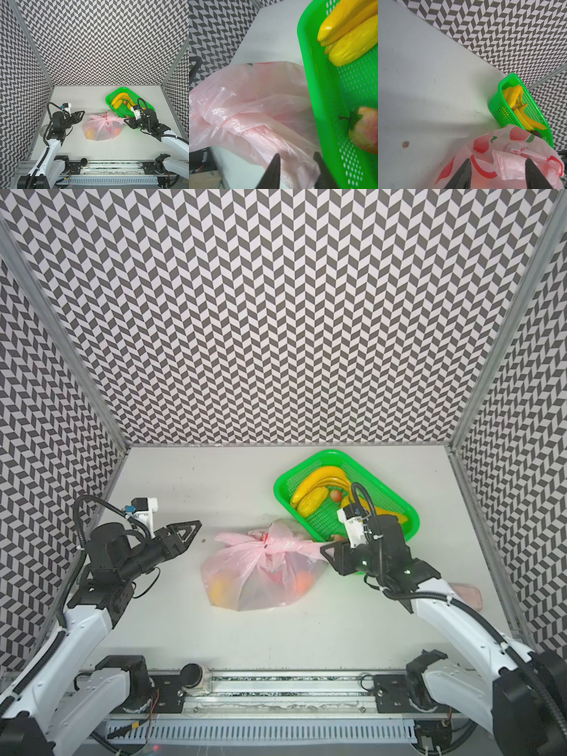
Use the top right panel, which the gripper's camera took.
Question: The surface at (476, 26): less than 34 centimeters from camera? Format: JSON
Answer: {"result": false}

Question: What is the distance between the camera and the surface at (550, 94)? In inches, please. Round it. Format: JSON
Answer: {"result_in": 28}

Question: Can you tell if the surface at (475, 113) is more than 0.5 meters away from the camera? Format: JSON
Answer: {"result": false}

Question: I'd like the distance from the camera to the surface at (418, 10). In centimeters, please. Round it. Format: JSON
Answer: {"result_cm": 43}

